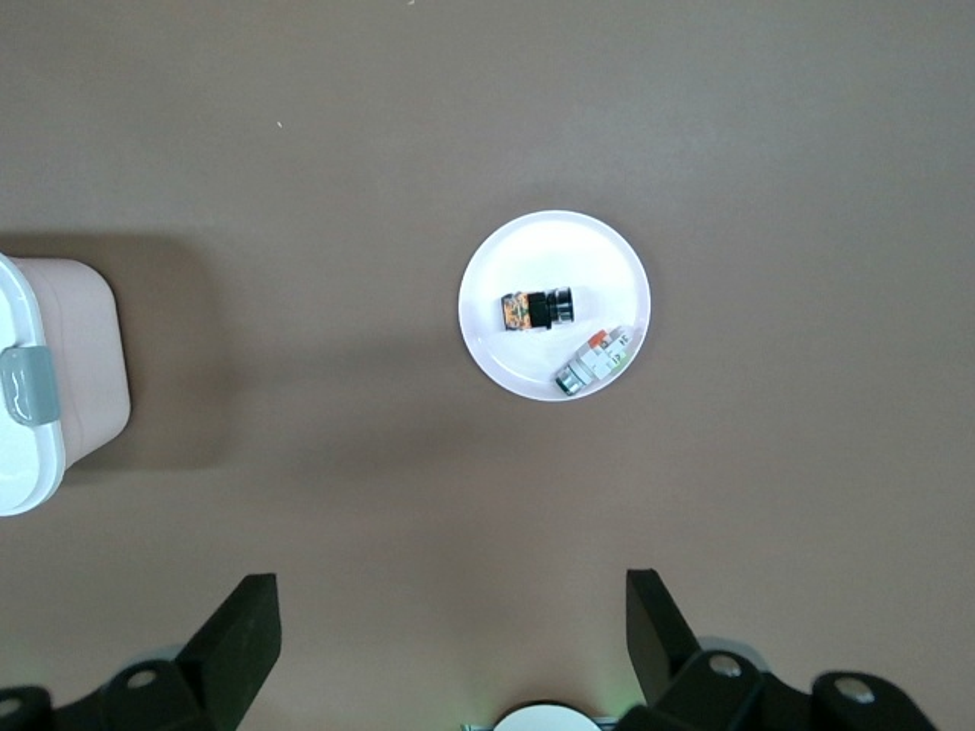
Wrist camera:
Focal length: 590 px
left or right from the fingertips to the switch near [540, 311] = right
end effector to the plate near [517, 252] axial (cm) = 42.4
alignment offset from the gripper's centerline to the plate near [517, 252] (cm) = right by 4.0 and up by 12.4
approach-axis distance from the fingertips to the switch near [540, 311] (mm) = 407
